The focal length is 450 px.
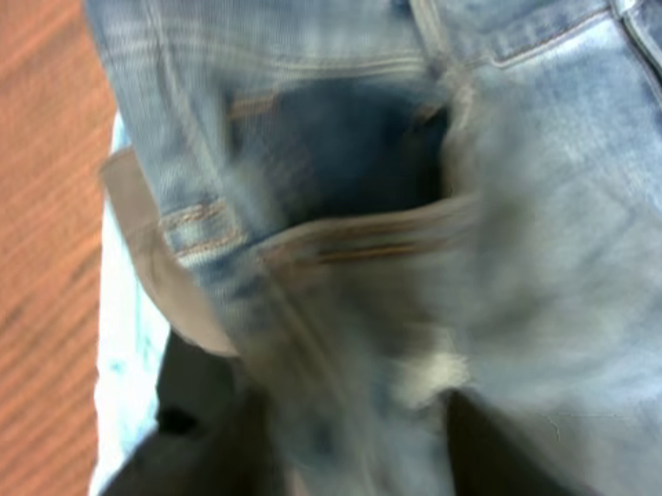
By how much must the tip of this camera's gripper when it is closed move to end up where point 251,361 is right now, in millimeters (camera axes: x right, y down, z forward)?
(-41, 17, 111)

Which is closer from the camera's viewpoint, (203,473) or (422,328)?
(203,473)

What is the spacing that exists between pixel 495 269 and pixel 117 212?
0.184 m

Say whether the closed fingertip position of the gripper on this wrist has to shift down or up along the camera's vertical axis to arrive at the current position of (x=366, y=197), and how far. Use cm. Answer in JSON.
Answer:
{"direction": "up", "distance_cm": 5.9}

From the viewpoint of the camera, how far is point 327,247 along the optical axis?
0.694 feet

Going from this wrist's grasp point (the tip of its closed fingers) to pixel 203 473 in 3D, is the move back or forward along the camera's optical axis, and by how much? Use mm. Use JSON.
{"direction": "back", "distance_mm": 32}

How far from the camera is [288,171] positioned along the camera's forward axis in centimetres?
21.1

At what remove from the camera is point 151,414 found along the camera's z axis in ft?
0.790

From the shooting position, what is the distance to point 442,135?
0.213 m

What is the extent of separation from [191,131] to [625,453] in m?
0.274

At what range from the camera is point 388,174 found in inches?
8.54

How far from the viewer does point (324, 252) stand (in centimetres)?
21.1

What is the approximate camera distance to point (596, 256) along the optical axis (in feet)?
0.701

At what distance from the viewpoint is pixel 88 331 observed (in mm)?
240

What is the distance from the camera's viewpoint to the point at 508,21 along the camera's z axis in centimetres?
20.1

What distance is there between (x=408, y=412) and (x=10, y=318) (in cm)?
21.0

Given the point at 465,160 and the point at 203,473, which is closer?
the point at 203,473

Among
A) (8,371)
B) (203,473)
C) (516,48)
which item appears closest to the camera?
(203,473)

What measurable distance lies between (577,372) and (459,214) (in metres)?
0.101

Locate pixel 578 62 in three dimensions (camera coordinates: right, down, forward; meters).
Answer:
(0.118, -0.088, 0.205)

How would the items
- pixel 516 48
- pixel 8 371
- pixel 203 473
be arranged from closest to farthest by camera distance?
pixel 203 473 < pixel 516 48 < pixel 8 371

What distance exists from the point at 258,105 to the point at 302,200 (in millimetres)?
49

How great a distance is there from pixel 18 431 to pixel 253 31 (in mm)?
246

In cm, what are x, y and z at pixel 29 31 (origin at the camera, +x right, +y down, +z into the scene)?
(-13.9, -10.1, 21.2)

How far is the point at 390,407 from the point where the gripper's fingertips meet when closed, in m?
0.128

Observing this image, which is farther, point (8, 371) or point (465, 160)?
point (8, 371)

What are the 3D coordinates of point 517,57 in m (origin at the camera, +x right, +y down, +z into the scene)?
(0.088, -0.090, 0.205)
